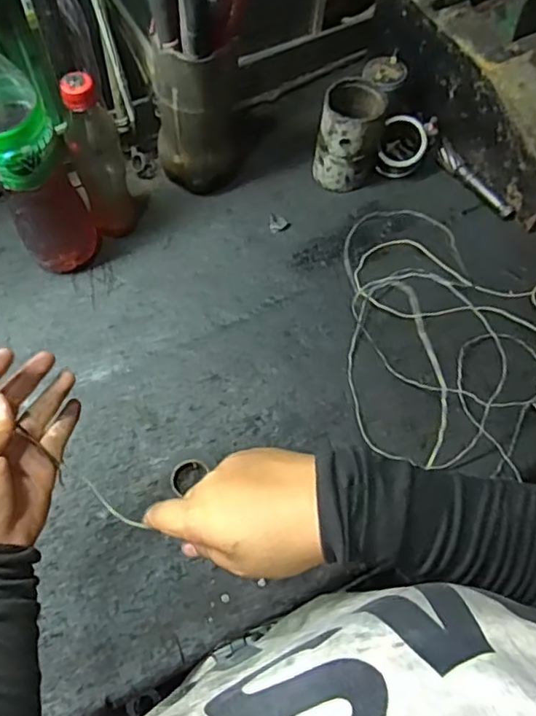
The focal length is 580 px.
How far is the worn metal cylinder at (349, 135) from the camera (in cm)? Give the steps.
Edge pixels: (361, 78), (338, 192)
Real size: about 13.6 cm
Apparent size = sqrt((361 - 338)^2 + (192 - 78)^2) = 116 px
Depth = focal length * real size / apparent size = 580 * 13.6 / 116 = 68.0 cm
